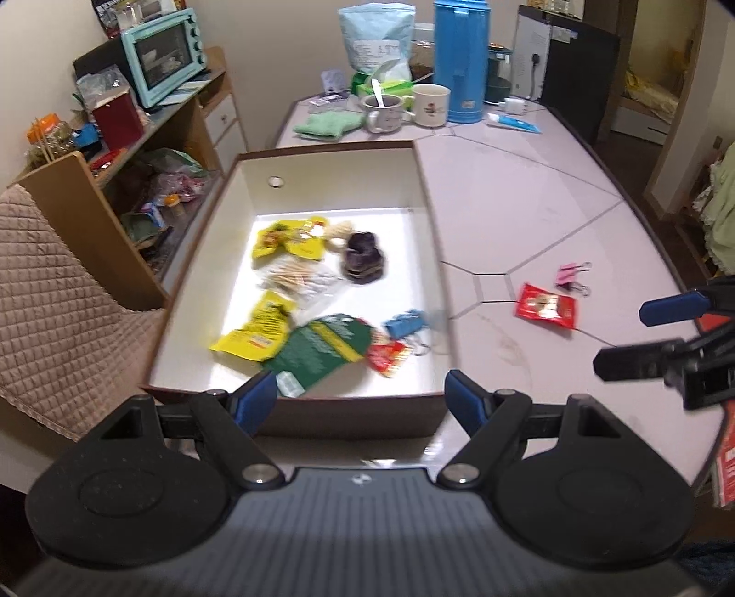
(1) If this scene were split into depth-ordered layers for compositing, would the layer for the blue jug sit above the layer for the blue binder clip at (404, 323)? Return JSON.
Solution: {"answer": "no"}
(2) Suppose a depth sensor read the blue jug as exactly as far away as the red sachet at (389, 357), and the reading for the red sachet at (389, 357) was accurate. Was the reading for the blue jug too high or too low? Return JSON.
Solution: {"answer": "too low"}
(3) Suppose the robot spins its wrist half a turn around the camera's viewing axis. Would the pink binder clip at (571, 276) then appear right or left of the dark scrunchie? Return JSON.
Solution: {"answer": "left"}
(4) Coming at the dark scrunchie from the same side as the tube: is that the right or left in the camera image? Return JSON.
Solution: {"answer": "right"}
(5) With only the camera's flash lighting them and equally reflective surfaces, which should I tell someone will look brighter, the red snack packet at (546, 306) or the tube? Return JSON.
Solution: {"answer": "the red snack packet"}
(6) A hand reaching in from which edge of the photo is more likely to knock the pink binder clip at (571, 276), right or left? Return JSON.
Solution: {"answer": "right"}
